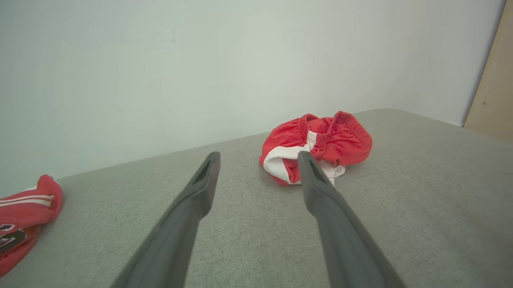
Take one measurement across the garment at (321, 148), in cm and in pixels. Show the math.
Real size ≈ 17.6 cm
Endpoints: (262, 153), (372, 144)
Size in pixels = √((372 − 262)² + (153 − 144)²) = 110 px
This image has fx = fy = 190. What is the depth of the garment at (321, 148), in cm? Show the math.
Distance from the camera = focal length × real size / size in pixels = 190 × 17.6 / 110 = 30.4 cm
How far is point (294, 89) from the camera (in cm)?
66.8
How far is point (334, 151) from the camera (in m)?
0.297
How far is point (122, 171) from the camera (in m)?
0.397
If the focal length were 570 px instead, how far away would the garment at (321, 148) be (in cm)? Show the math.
Distance from the camera = focal length × real size / size in pixels = 570 × 17.6 / 110 = 91.2 cm
